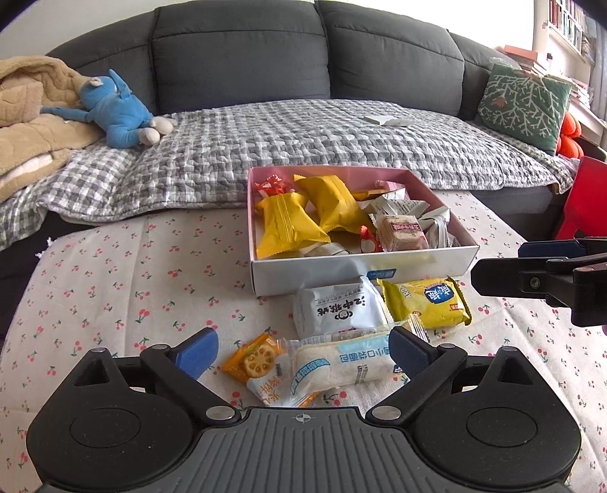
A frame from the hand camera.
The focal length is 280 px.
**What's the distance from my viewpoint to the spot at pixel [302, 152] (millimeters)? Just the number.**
437

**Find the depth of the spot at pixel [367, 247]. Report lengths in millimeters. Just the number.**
289

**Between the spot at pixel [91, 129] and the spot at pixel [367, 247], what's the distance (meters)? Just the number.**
0.760

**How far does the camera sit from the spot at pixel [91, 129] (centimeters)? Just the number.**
53.5

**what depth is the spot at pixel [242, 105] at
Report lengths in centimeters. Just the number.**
72.5

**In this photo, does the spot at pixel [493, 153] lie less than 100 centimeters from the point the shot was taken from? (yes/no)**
yes

